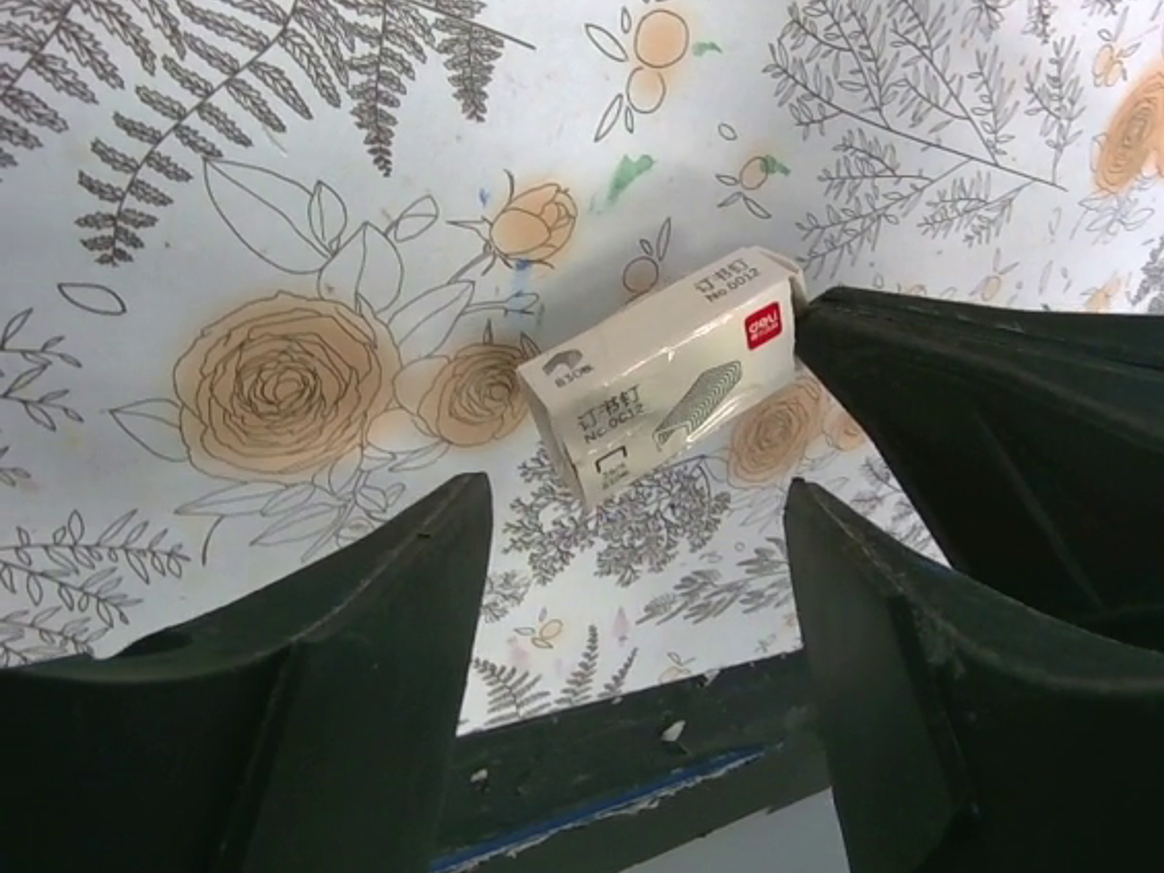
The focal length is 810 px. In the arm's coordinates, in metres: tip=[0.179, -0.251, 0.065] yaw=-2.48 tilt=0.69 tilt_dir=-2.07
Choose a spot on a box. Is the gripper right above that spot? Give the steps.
Box: pixel (690, 356)
Going straight down, the gripper lands at: (597, 461)
Offset right in the picture ≈ 0.020 m
Offset up in the picture ≈ 0.017 m
Picture right, in the arm's axes = (cos(yaw), sin(yaw)) = (cos(-2.48), sin(-2.48)) = (-0.789, -0.614)
Picture up, in the arm's axes = (-sin(yaw), cos(yaw)) = (0.614, -0.789)
Move = offset right × picture right + offset up × picture up = 0.020 × (-0.789, -0.614) + 0.017 × (0.614, -0.789) = (-0.005, -0.026) m
Goal = tip + move = (0.179, -0.251) + (-0.005, -0.026) = (0.174, -0.277) m
Length of the move = √((-0.005)² + (-0.026)²) = 0.026 m
Lined up (within 0.02 m)? 0.026 ≥ 0.02, so no
